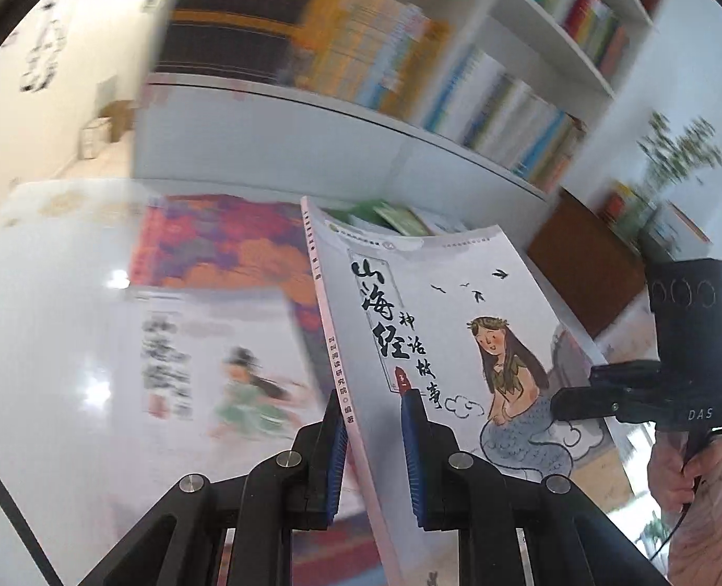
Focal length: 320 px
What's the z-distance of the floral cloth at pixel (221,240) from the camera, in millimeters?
~378 mm.
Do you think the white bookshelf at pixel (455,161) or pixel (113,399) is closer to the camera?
Pixel (113,399).
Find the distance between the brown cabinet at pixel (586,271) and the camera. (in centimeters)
~69.3 cm.
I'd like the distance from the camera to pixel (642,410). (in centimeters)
~12.7 cm.
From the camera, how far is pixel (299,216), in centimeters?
~49.3 cm.
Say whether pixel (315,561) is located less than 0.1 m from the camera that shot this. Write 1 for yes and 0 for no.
0
